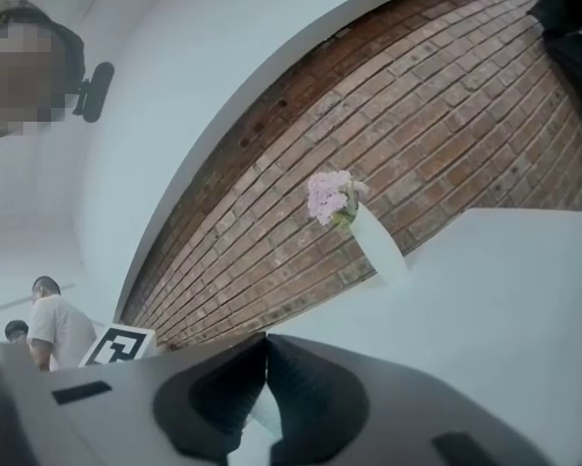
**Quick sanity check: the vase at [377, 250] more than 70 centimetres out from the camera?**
no

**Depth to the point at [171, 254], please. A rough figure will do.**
81 centimetres

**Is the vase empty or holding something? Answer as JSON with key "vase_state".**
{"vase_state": "holding flowers"}

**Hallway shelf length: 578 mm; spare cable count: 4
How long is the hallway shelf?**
The hallway shelf is 578 mm long.

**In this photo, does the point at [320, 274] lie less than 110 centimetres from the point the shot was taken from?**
yes

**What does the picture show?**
A tilted wide-angle view over a gripper shows a white vase of pink flowers on a white table, with a brick wall and people in the background.

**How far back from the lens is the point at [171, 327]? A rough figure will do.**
92 centimetres

